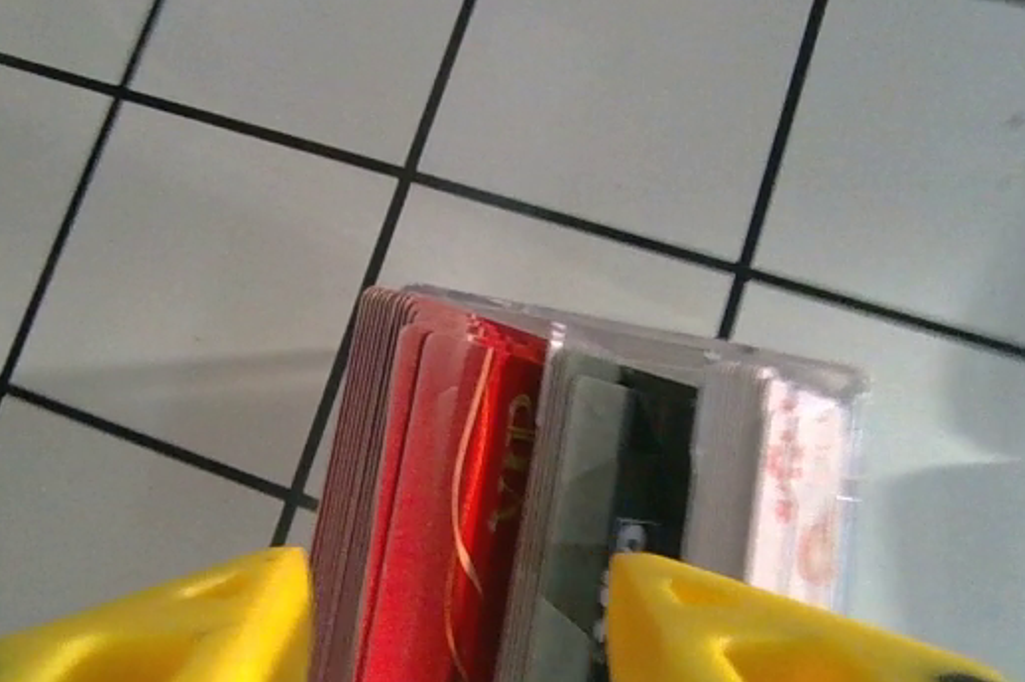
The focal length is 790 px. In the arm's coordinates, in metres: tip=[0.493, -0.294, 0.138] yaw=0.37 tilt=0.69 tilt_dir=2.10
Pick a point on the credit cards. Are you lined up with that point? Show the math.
Credit cards: at (451, 530)
Going straight down, the gripper lands at: (497, 544)
Gap right in the image ≈ -0.008 m
Gap up in the image ≈ 0.003 m
Image right, in the arm's axes = (cos(yaw), sin(yaw)) = (cos(0.37), sin(0.37)) = (0.932, 0.362)
Image up, in the arm's axes = (-sin(yaw), cos(yaw)) = (-0.362, 0.932)
Move = gap right · image right + gap up · image up = -0.008 · (0.932, 0.362) + 0.003 · (-0.362, 0.932) = (-0.009, 0.000) m
Goal = tip + move = (0.493, -0.294) + (-0.009, 0.000) = (0.484, -0.294) m
Length of the move = √((-0.009)² + 0.000²) = 0.009 m
Lined up (within 0.02 m)? 0.009 < 0.02, so yes
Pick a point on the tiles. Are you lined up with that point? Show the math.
Tiles: at (113, 322)
Going straight down, the gripper lands at: (497, 544)
Gap right in the image ≈ -0.120 m
Gap up in the image ≈ 0.059 m
Image right, in the arm's axes = (cos(yaw), sin(yaw)) = (cos(0.37), sin(0.37)) = (0.932, 0.362)
Image up, in the arm's axes = (-sin(yaw), cos(yaw)) = (-0.362, 0.932)
Move = gap right · image right + gap up · image up = -0.120 · (0.932, 0.362) + 0.059 · (-0.362, 0.932) = (-0.133, 0.012) m
Goal = tip + move = (0.493, -0.294) + (-0.133, 0.012) = (0.360, -0.282) m
Length of the move = √((-0.133)² + 0.012²) = 0.134 m
Lined up (within 0.02 m)? 0.134 ≥ 0.02, so no
